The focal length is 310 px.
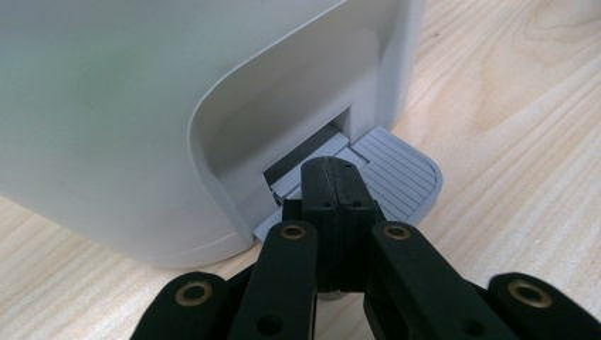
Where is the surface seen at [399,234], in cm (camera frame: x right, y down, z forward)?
(2.3, 1.5, 7.1)

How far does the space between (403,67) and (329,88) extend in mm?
40

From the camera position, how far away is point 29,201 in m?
0.07

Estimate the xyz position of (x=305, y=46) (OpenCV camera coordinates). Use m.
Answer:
(0.001, -0.027, 0.068)

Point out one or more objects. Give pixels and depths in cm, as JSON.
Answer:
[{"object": "pedal", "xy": [397, 176], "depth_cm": 11.8}]

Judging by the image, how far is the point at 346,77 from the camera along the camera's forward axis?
0.303 ft

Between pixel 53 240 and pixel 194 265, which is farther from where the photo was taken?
pixel 53 240

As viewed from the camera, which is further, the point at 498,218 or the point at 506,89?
the point at 506,89

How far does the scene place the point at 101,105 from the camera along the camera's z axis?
0.05 m

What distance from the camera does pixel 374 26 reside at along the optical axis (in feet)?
0.28

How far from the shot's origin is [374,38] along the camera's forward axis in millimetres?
90

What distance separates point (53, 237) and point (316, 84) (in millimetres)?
143

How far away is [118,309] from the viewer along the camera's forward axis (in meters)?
0.12

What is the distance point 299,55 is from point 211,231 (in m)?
0.06

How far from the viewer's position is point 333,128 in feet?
0.43

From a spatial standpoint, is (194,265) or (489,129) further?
(489,129)

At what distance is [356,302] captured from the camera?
4.01 inches

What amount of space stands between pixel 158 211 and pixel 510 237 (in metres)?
0.12
